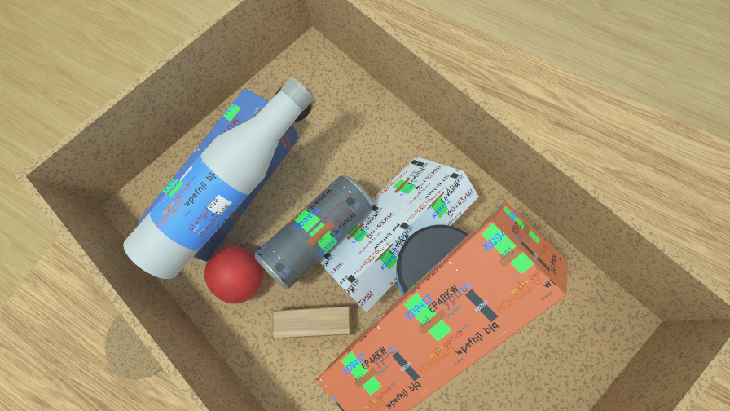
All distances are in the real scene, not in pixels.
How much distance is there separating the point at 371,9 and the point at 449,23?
115 millimetres

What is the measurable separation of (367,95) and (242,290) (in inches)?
11.94

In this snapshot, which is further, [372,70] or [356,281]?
[372,70]

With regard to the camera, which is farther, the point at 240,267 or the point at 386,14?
the point at 386,14

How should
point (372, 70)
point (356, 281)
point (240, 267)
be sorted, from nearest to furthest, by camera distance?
point (356, 281) → point (240, 267) → point (372, 70)

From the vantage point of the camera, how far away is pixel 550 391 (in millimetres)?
465

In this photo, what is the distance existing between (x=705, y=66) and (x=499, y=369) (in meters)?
1.54

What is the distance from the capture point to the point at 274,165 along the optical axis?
0.55 metres

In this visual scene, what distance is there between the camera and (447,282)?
297 mm

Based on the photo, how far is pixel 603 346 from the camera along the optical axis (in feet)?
1.56

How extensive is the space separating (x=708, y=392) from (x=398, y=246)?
1.216 feet

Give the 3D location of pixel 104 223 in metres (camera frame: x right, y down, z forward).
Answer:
(-0.323, 0.022, 0.530)

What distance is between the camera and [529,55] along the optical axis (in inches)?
23.18

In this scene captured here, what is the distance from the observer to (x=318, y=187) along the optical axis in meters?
0.55

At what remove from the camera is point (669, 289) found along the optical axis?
1.383 feet

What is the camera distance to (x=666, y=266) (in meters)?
0.40

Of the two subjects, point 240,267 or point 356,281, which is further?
point 240,267

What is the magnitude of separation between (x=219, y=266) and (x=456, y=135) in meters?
0.32

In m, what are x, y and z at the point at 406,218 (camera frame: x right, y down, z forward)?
(0.043, 0.013, 0.447)

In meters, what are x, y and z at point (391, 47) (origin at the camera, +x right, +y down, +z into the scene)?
(0.030, -0.181, 0.489)

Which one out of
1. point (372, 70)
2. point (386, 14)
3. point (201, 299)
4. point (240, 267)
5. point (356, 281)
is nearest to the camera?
point (356, 281)

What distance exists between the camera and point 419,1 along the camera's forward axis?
5.224 feet

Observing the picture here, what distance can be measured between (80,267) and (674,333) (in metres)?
0.69
